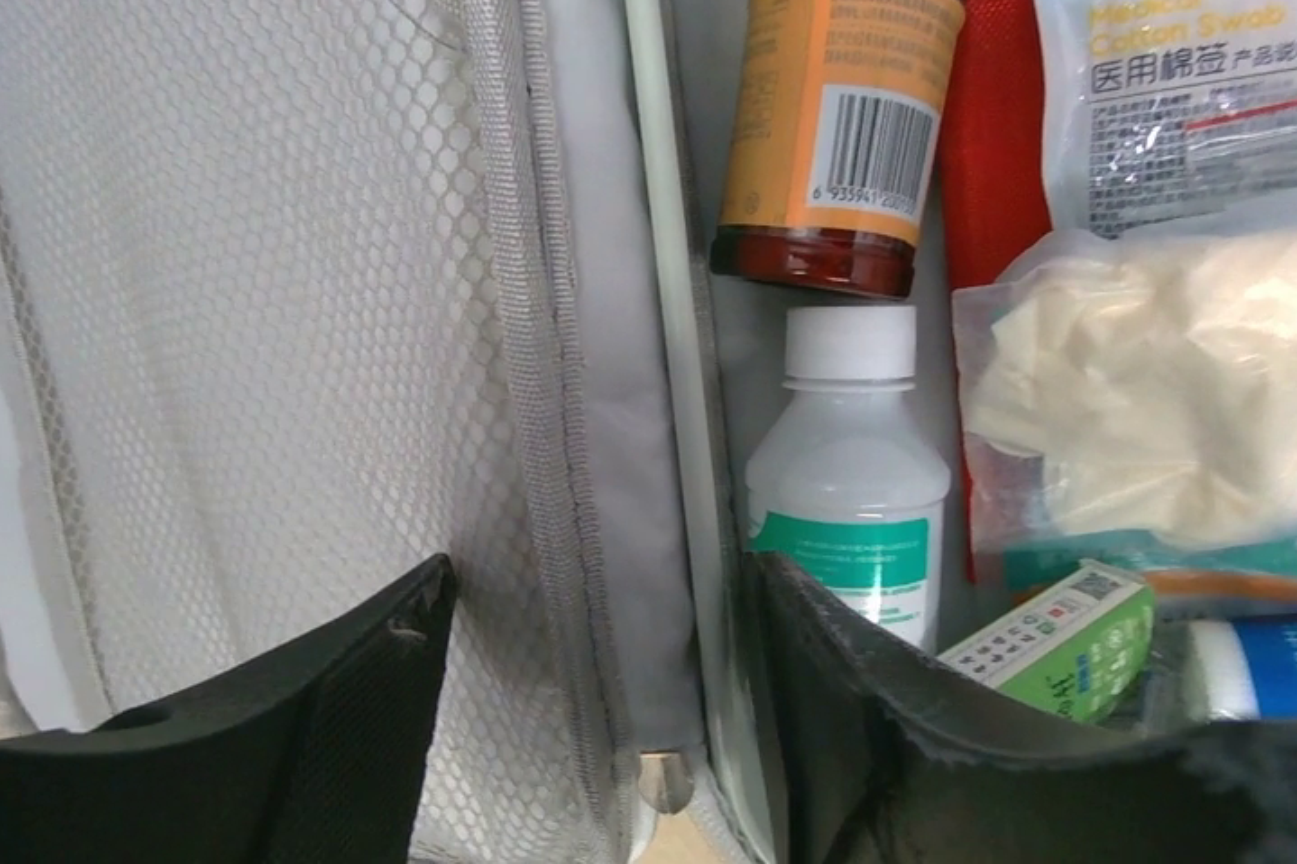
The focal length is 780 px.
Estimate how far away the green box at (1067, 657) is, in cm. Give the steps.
Physical size: about 3.2 cm
Endpoints: (1028, 599), (1106, 716)
Apparent size = sqrt((1106 - 1028)^2 + (716 - 599)^2) = 141 px
Depth = focal length * physical size / apparent size = 780 * 3.2 / 141 = 17.7 cm
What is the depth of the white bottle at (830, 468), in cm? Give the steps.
Physical size: about 4.4 cm
Endpoints: (748, 462), (949, 479)
Apparent size = sqrt((949 - 748)^2 + (479 - 462)^2) = 202 px
Depth = focal length * physical size / apparent size = 780 * 4.4 / 202 = 17.0 cm
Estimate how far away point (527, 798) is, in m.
0.139
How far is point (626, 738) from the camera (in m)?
0.133
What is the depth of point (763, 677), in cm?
12.7
